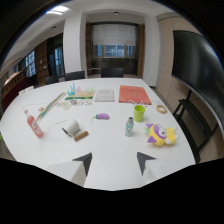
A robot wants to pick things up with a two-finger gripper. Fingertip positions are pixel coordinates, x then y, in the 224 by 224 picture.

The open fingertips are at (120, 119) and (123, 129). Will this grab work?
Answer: No

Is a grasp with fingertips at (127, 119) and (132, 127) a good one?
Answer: Yes

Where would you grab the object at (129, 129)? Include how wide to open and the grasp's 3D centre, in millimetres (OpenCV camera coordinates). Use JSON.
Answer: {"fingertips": [[124, 123], [135, 121]], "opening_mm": 59, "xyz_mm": [89, 50, 425]}

